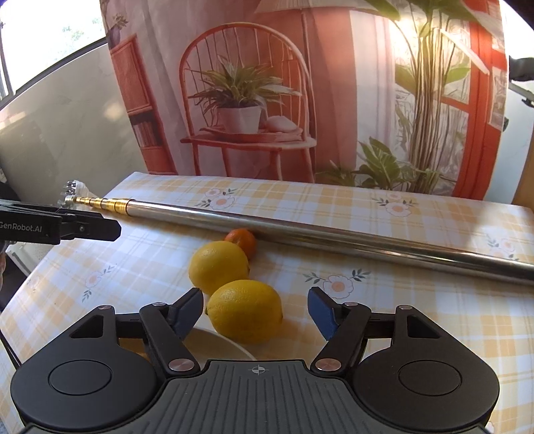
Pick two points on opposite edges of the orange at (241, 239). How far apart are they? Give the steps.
Physical size ≈ 3.5 cm
Endpoints: (231, 231), (255, 250)
Apparent size = √((255 - 231)² + (250 - 231)²) = 31 px
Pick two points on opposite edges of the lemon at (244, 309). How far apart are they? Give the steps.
Physical size ≈ 5.3 cm
Endpoints: (244, 279), (244, 343)
Apparent size = 343 - 279 = 64 px
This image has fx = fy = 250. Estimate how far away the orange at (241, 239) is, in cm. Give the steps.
Depth = focal length × physical size / apparent size = 250 × 3.5 / 31 = 28.2 cm
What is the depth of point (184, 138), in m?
0.804
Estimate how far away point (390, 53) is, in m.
0.376
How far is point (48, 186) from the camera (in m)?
1.010
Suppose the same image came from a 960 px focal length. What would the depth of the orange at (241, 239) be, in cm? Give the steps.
Depth = focal length × physical size / apparent size = 960 × 3.5 / 31 = 108.4 cm
